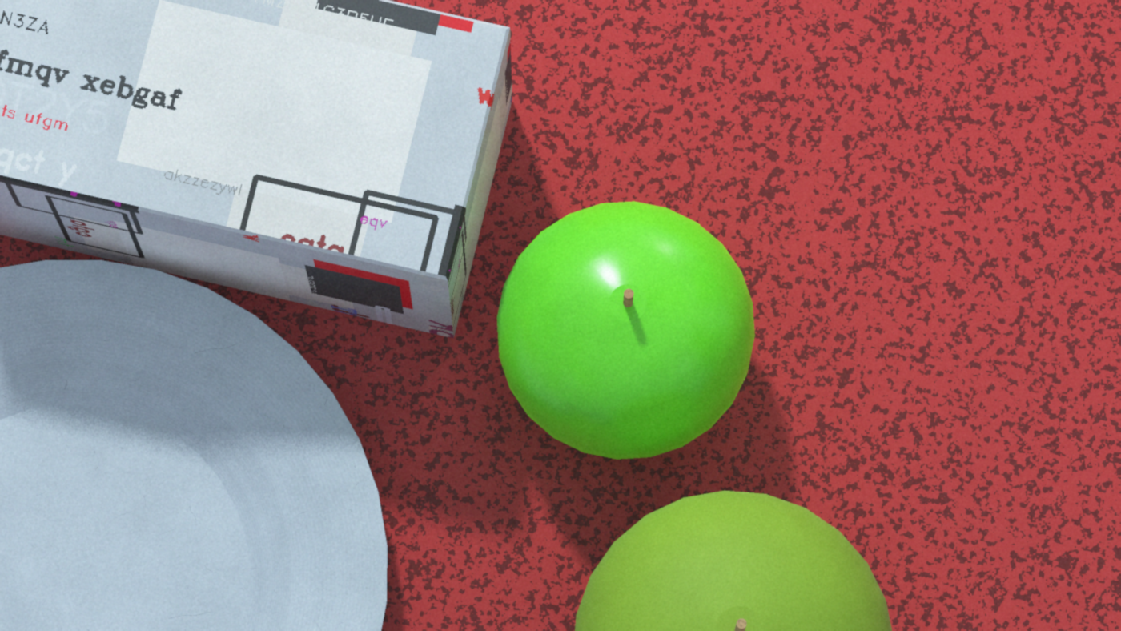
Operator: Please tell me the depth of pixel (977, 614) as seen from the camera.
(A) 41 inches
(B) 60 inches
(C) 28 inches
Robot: A
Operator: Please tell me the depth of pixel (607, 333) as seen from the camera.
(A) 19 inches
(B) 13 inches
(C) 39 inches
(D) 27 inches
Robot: C
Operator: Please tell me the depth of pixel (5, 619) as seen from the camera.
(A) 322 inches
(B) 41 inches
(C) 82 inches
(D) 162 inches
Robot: B
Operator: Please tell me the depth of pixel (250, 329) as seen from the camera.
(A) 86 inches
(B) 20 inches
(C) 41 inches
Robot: C
